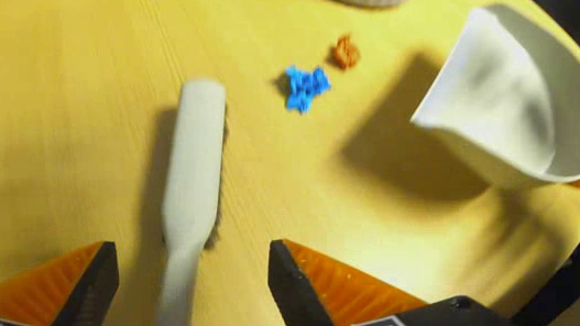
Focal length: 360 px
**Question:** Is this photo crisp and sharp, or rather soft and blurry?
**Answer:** Soft and blurry

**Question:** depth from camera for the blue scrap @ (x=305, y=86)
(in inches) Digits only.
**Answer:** 13.0

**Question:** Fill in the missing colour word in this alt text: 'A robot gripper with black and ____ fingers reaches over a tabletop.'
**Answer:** Orange

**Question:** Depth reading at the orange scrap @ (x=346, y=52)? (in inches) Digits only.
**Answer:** 14.0

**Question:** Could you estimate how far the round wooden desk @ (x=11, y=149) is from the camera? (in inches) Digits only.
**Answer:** 10.2

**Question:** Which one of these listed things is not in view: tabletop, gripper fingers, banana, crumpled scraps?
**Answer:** Banana

